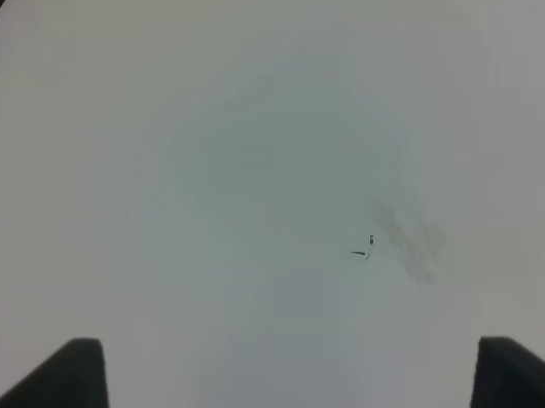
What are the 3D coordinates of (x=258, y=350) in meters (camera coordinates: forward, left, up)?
(0.366, 0.008, -0.086)

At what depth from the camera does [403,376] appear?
0.36m

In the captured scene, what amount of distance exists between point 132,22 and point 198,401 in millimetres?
321

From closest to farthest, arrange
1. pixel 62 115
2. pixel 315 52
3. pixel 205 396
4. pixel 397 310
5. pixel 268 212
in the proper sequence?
pixel 205 396 → pixel 397 310 → pixel 268 212 → pixel 62 115 → pixel 315 52

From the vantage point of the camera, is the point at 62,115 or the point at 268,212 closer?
the point at 268,212

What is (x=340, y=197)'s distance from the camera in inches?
16.95

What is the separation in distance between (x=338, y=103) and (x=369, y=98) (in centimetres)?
2.5

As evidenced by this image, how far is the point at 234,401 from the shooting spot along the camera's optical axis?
0.35 metres

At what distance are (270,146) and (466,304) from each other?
0.567 feet

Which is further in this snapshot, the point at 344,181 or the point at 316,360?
the point at 344,181

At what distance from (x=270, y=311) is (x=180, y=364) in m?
0.06

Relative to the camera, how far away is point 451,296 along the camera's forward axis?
1.291 ft

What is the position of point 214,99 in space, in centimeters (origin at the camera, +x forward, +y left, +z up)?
(47.7, 4.4, 8.0)

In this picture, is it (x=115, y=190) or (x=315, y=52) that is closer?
(x=115, y=190)

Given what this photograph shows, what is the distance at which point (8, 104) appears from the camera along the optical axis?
1.521 ft

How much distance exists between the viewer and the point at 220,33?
1.701 ft

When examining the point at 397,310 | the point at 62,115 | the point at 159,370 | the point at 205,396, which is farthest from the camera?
the point at 62,115

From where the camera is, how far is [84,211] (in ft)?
1.36

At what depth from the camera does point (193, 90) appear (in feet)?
1.58

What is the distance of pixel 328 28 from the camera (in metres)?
0.53

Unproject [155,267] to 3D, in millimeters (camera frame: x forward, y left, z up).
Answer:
(393, 73, -40)

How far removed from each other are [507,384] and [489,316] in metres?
0.29

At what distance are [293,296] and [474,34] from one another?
0.980 ft
